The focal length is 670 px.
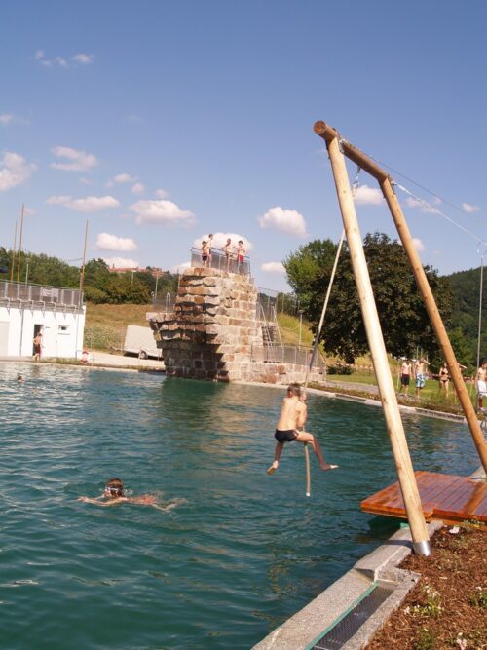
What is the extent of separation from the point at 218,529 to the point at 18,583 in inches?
135

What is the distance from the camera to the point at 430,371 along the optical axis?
6400 centimetres

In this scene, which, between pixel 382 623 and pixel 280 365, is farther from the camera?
pixel 280 365

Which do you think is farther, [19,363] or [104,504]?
[19,363]

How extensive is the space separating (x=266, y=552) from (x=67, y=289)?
3943 centimetres

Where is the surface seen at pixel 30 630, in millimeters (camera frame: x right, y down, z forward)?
(-2176, 3126, 6816)

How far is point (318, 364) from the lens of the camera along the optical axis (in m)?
40.2

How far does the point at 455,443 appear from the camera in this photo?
20.9 m

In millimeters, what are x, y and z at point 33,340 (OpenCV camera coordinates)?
(-13811, 1025, 43875)

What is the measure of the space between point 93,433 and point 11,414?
3448 millimetres

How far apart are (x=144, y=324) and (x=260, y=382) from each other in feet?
115

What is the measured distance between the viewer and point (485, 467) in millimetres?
10578

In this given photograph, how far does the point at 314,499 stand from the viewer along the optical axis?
12781mm

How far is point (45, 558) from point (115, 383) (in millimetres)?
22734

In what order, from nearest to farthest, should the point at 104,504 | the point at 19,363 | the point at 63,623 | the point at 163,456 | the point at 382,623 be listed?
the point at 382,623
the point at 63,623
the point at 104,504
the point at 163,456
the point at 19,363

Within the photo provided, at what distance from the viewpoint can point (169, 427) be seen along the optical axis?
2009cm

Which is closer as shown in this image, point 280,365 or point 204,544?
point 204,544

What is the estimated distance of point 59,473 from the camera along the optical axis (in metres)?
13.4

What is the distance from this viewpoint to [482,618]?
19.5ft

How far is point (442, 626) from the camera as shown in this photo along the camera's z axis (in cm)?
575

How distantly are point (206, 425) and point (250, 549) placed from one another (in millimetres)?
11363

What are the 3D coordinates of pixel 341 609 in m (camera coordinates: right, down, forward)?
(0.91, 2.63, 6.17)

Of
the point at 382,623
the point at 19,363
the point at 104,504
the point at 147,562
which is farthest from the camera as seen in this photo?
the point at 19,363
